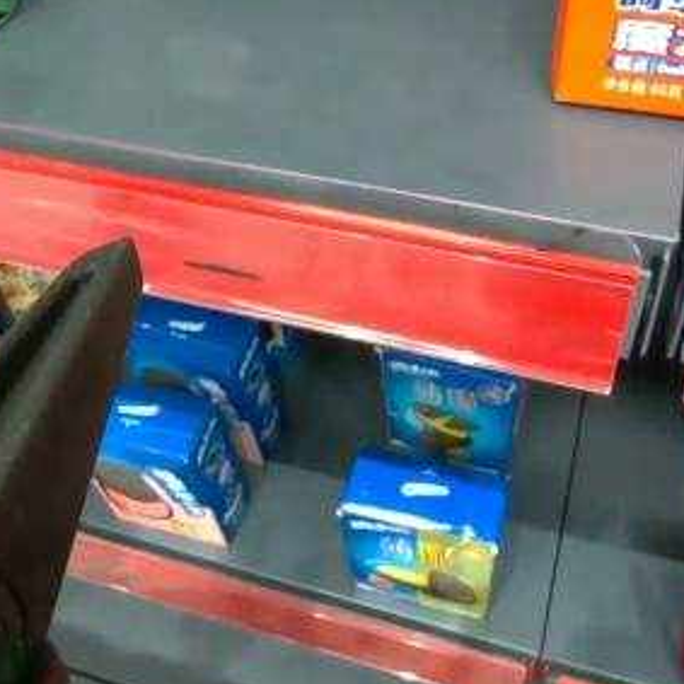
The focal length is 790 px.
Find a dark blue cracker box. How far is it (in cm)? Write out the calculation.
Location: (426, 506)
Endpoints: (338, 511), (499, 547)
Size in pixels = √((499 - 338)² + (547 - 511)²) = 165 px
Actual size ≈ 10.0 cm
Depth = focal length · actual size / size in pixels = 790 · 10.0 / 165 = 47.9 cm
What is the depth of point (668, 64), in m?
0.240
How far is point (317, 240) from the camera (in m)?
0.242
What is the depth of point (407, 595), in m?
0.570
